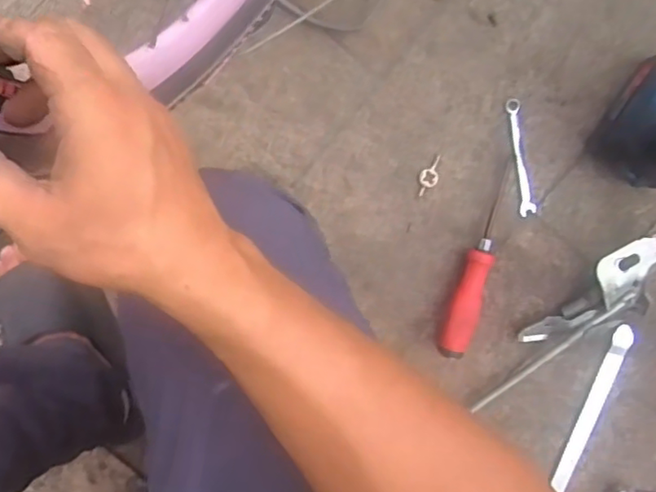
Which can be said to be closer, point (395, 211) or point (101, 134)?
point (101, 134)

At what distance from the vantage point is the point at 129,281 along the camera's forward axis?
0.838 ft

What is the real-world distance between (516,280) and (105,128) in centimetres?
47.6

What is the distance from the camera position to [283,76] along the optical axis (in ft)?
2.006

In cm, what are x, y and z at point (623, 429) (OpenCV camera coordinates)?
(30.4, 18.9, 63.4)

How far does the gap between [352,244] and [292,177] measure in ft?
0.297

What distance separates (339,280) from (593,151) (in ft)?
0.943

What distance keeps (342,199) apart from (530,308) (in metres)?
0.219

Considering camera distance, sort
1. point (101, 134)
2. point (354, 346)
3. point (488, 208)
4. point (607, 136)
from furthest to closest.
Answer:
point (488, 208)
point (607, 136)
point (354, 346)
point (101, 134)

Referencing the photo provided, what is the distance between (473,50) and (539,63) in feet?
0.213

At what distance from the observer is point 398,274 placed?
635mm

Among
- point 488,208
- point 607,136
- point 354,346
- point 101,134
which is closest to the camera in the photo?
point 101,134

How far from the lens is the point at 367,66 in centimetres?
60.3

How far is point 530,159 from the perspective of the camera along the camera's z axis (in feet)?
1.998

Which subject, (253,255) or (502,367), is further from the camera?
(502,367)

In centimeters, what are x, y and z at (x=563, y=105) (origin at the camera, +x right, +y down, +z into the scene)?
(22.7, -13.5, 59.5)

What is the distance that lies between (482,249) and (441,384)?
0.152 m

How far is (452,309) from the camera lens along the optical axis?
0.610 metres

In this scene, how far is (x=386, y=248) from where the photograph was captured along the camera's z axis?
2.067 feet

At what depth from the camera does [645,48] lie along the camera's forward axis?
1.906 feet

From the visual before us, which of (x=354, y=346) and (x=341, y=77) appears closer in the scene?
(x=354, y=346)

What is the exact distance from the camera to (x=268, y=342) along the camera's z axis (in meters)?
0.267

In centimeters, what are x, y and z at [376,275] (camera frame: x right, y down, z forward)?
(5.0, 3.0, 63.8)
